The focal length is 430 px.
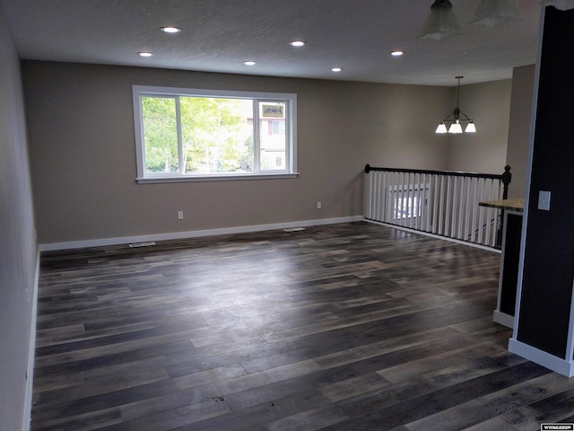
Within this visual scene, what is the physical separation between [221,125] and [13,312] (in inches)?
198

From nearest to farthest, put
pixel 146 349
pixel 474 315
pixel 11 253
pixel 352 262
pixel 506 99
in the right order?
pixel 11 253
pixel 146 349
pixel 474 315
pixel 352 262
pixel 506 99

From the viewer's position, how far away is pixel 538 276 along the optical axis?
2732 millimetres

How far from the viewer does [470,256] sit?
5.39 meters

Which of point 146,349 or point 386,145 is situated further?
point 386,145

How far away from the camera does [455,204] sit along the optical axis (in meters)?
6.09

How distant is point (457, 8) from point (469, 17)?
32cm

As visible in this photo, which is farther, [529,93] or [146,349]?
[529,93]

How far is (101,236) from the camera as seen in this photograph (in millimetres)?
6070

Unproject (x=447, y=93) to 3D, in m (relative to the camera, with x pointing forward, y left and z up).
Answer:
(8.59, -3.21, 2.42)

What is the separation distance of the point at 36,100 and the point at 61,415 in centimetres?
456

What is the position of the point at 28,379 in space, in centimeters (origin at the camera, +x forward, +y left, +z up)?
(241, 145, -91)

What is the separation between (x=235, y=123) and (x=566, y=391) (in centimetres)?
558

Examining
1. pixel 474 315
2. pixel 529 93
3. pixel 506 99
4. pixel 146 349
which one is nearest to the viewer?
pixel 146 349

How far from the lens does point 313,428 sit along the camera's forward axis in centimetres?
215

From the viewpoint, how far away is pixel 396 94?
8078 millimetres

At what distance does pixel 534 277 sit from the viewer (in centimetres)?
275

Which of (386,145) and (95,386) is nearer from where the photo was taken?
(95,386)

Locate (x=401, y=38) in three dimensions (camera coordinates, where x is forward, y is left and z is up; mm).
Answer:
(4379, -1161, 1799)

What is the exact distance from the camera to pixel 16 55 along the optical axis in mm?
4738

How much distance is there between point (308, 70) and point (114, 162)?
3067 mm

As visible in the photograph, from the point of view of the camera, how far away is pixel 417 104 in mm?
8328

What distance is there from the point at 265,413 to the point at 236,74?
5.44 meters
